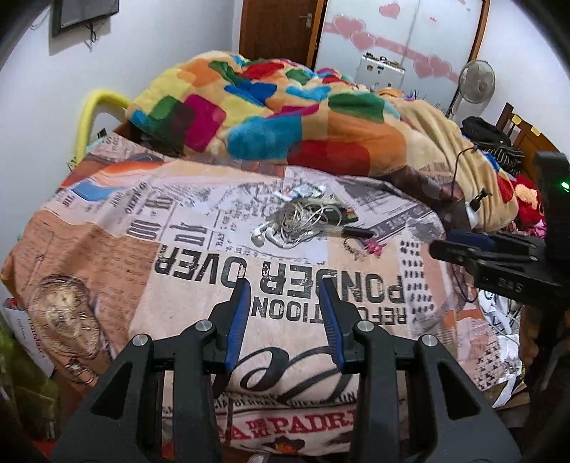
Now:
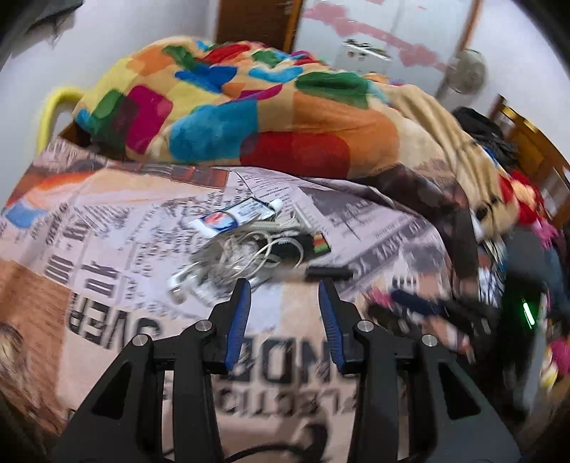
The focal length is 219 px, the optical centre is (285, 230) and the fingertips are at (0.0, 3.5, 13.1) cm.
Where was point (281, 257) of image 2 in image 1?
[328, 218]
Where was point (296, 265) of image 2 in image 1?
[336, 225]
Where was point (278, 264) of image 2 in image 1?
[327, 222]
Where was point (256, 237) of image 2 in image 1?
[309, 207]
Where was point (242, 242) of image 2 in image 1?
[304, 208]
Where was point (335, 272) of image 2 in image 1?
[362, 232]
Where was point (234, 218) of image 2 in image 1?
[298, 193]
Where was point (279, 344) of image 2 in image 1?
[328, 273]
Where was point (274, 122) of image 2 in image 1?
[314, 133]
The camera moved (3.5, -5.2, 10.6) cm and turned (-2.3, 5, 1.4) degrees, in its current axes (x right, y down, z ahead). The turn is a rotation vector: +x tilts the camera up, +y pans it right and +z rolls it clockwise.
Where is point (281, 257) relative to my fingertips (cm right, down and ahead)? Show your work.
In image 1: (328, 218)
Lens distortion: small
Without the rotation = (328, 218) rotated by (2.3, -5, -1.4) degrees = (308, 209)
Parallax in y = 209 - 257 = -48 px
Pixels from centre = 209 - 230 = -21 px
Depth = (focal length * move down - pixels from centre * move ahead) / parallax = (219 * (-5.2) - (-21) * 10.6) / (-48) = (-1138.8 - (-222.6)) / (-48) = -916.2 / (-48) = 19.1 cm
Right of the camera = (x - centre x) * depth / focal length = (281 - 285) * 19.1 / 219 = -0.3 cm
Down from the camera = (y - centre y) * depth / focal length = (257 - 230) * 19.1 / 219 = 2.4 cm
Offset = (right, down, depth) - fingertips = (-0.3, 2.4, 19.1) - (0.0, 3.5, 13.1) = (-0.3, -1.1, 6.0) cm
Between the fingers? no
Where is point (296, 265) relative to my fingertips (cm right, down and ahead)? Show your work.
In image 1: (336, 225)
Lens distortion: small
Without the rotation = (336, 225) rotated by (2.3, -5, -1.4) degrees = (316, 215)
Parallax in y = 215 - 265 = -50 px
Pixels from centre = 215 - 230 = -15 px
Depth = (focal length * move down - pixels from centre * move ahead) / parallax = (219 * (-5.2) - (-15) * 10.6) / (-50) = (-1138.8 - (-159)) / (-50) = -979.8 / (-50) = 19.6 cm
Right of the camera = (x - centre x) * depth / focal length = (296 - 285) * 19.6 / 219 = 1.0 cm
Down from the camera = (y - centre y) * depth / focal length = (265 - 230) * 19.6 / 219 = 3.1 cm
Offset = (right, down, depth) - fingertips = (1.0, 3.1, 19.6) - (0.0, 3.5, 13.1) = (1.0, -0.4, 6.5) cm
Between the fingers? no
